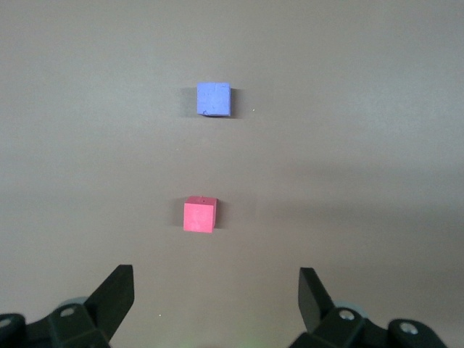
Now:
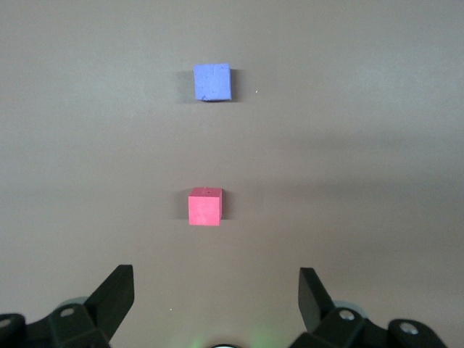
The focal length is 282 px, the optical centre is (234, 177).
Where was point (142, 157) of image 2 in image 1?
[143, 164]
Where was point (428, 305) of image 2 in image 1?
hidden
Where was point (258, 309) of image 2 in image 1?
[245, 319]
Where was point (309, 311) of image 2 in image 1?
on the gripper
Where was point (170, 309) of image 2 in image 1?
[159, 315]
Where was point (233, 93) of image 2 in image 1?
[232, 110]
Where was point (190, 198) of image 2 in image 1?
[185, 205]
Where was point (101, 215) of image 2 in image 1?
[100, 218]
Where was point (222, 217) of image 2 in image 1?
[216, 226]
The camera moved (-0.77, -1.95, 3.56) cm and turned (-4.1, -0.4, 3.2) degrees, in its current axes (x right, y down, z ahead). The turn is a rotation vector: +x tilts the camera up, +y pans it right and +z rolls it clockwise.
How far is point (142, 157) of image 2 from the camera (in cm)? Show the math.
Match in image 1: (143, 164)
Lens distortion: small
Corrected for the turn = (143, 164) rotated by (4.1, 0.4, -3.2) degrees = (144, 149)
Disparity in y = 149 - 157 = -8 px, too small to triangulate
Estimated depth: about 58.3 cm
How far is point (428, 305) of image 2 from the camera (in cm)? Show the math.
Match in image 1: hidden, so can't triangulate
Estimated depth: about 64.3 cm
